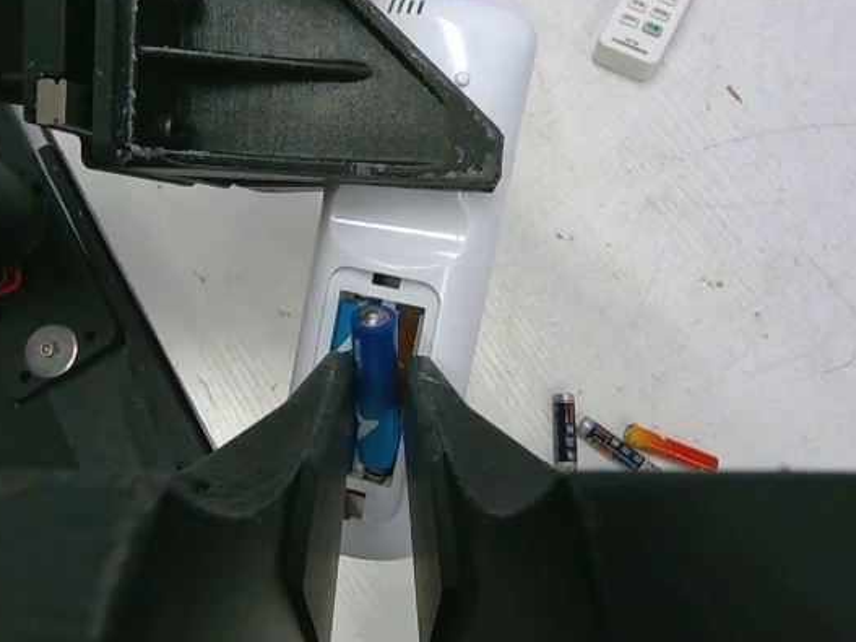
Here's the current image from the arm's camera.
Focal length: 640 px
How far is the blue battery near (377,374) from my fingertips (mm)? Estimated at 7 millimetres.
